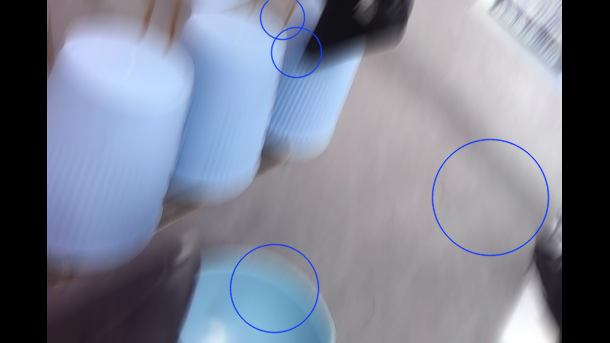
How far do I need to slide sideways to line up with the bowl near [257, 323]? Left: 0.073 m.
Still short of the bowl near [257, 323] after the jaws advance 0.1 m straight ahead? Yes.
